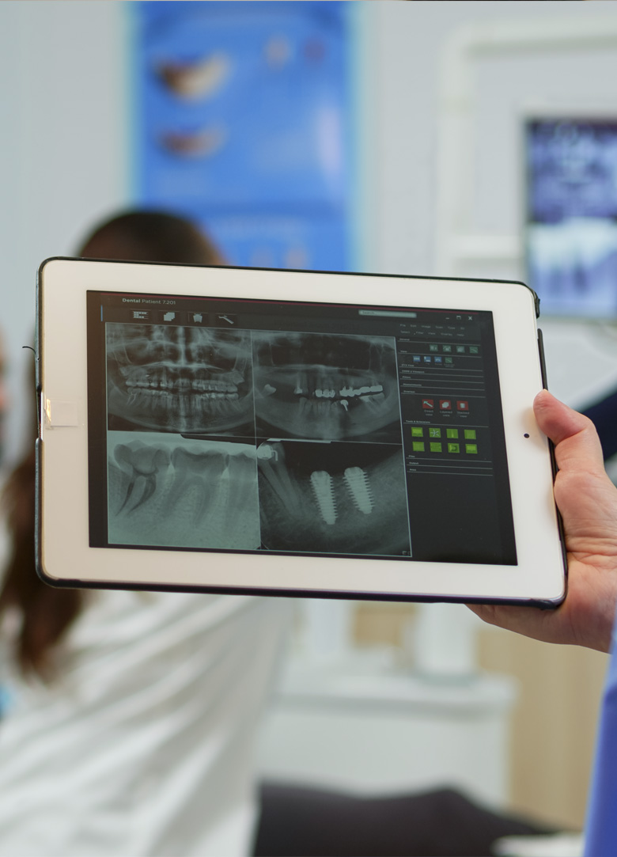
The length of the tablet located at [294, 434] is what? roughly 24.0 cm
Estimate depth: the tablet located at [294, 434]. roughly 58.8 cm
